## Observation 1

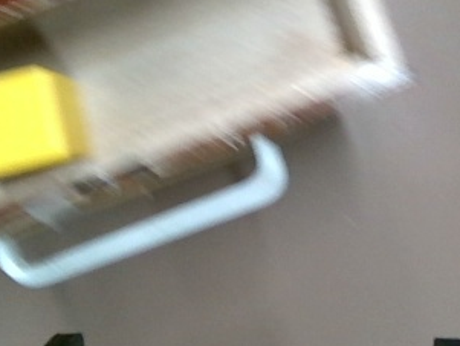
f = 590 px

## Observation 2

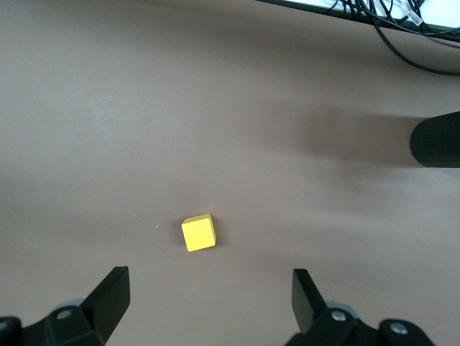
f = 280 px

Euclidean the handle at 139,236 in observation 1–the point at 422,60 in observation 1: 26.5cm
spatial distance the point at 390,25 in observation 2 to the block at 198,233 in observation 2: 52.2cm
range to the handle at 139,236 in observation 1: 38.6cm
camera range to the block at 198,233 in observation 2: 47.9cm
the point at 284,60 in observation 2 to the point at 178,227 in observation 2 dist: 36.8cm
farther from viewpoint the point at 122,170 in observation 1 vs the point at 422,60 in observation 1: the point at 422,60 in observation 1
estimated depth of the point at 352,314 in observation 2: 10.7cm
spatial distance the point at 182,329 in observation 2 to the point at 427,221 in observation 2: 51.9cm
